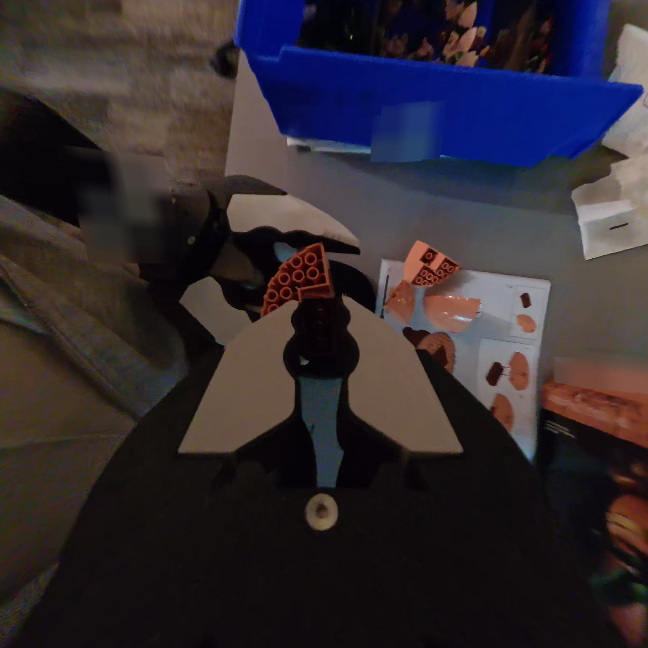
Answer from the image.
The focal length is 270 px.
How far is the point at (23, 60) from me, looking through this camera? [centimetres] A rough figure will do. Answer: roughly 104 centimetres
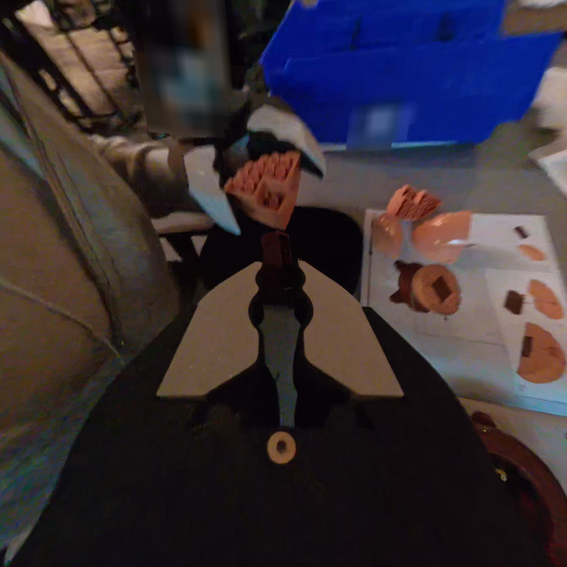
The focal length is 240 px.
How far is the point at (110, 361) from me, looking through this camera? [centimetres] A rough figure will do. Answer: roughly 19 centimetres
